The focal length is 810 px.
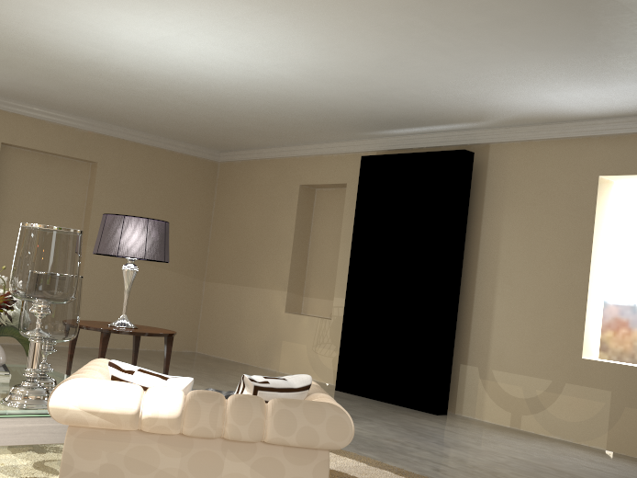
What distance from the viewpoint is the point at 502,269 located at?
6512mm

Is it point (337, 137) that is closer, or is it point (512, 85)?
point (512, 85)

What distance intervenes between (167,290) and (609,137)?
16.9 feet

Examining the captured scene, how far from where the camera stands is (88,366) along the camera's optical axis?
254 cm

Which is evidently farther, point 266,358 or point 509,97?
point 266,358

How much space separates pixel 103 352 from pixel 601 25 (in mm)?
3260

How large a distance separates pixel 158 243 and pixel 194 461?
2.82 m

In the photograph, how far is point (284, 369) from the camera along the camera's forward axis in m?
8.27

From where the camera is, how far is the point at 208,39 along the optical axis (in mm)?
5154

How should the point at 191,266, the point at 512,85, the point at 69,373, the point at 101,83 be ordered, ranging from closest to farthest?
1. the point at 69,373
2. the point at 512,85
3. the point at 101,83
4. the point at 191,266

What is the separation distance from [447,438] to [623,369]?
135 centimetres

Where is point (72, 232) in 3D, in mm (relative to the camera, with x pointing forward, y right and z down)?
(3067, -936, -26)

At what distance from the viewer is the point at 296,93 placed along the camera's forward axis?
20.6 ft

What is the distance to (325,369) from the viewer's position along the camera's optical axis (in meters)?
7.83

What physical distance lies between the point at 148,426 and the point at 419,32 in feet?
10.0

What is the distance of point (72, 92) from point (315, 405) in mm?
5636

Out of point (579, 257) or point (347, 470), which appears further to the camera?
point (579, 257)

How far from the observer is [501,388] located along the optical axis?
638 cm

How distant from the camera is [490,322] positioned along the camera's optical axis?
21.4 ft

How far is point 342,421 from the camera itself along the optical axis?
7.50ft

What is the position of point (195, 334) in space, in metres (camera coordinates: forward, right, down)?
(9.42, -1.44, 1.10)

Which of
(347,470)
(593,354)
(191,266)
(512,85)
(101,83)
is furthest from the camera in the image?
(191,266)

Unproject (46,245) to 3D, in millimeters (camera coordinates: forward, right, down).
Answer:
(3006, -1013, 26)
